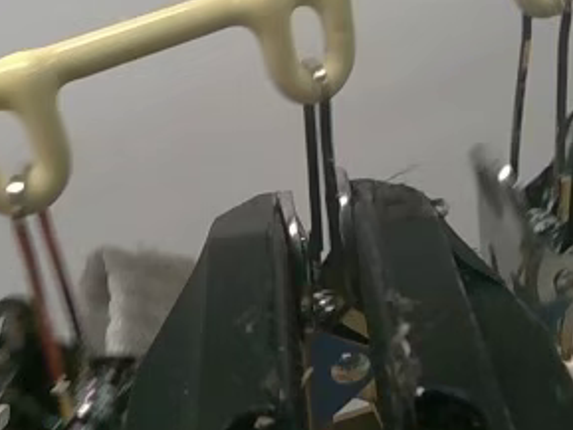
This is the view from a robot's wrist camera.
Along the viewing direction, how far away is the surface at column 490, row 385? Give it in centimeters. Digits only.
6.7

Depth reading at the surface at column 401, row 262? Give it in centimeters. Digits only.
8.1

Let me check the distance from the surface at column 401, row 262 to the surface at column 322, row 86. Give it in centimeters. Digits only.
4.9

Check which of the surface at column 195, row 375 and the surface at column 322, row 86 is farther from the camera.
surface at column 322, row 86

